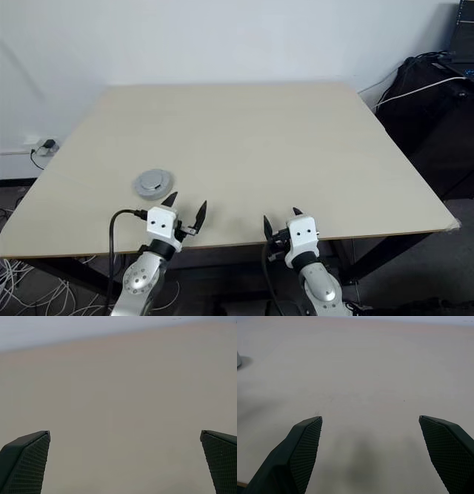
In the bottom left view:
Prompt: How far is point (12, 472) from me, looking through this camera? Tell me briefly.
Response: In this image, the depth of point (12, 472) is roughly 6.1 cm.

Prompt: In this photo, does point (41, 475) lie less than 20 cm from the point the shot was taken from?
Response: Yes.

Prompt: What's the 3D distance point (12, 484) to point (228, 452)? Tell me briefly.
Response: The estimated distance from point (228, 452) to point (12, 484) is 7.2 cm.

